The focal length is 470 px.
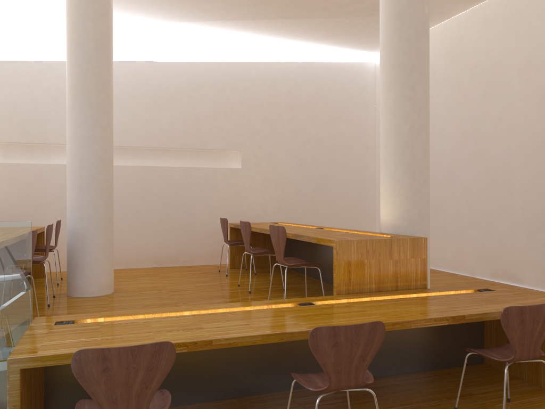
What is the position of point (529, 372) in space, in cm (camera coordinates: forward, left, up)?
(326, -177, -116)

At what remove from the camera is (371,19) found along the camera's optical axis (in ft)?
19.5

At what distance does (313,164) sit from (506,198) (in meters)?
2.91

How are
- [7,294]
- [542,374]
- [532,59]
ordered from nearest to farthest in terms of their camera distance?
1. [7,294]
2. [542,374]
3. [532,59]

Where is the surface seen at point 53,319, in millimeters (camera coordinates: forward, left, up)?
(2616, 1214, -636)

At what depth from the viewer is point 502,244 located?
513 centimetres

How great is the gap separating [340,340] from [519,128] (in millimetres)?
3853

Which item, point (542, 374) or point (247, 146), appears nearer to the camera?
point (542, 374)

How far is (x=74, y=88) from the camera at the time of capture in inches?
174

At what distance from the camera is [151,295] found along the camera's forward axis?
177 inches

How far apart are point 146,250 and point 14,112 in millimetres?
2384

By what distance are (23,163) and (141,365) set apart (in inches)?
205

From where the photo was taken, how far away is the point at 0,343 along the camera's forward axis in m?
2.11

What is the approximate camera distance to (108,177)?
4.55 metres

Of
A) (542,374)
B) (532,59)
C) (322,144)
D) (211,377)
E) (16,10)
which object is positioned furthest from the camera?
(322,144)

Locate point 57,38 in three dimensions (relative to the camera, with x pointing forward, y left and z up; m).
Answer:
(6.17, 2.81, 2.17)

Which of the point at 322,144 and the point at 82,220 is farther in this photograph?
the point at 322,144

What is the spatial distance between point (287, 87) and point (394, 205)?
360 centimetres

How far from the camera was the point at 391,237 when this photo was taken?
143 inches

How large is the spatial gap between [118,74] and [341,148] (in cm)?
342

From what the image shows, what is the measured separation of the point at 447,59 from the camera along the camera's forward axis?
19.5ft

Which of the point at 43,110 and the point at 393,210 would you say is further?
the point at 43,110

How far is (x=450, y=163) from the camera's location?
591 cm
